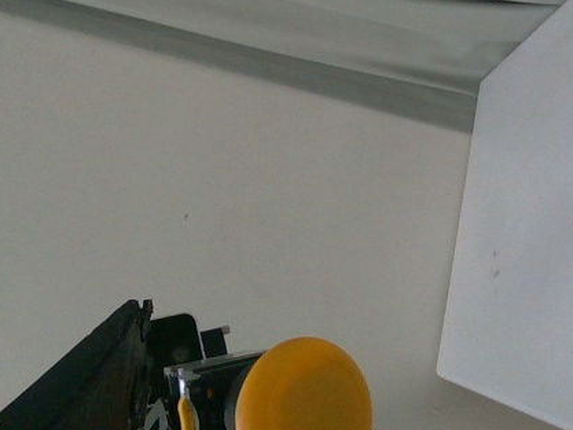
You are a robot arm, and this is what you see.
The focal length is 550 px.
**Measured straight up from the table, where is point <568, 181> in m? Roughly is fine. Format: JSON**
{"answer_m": 0.00}

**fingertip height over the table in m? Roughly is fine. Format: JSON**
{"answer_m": 0.29}

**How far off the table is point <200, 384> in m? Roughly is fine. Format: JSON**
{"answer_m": 0.31}

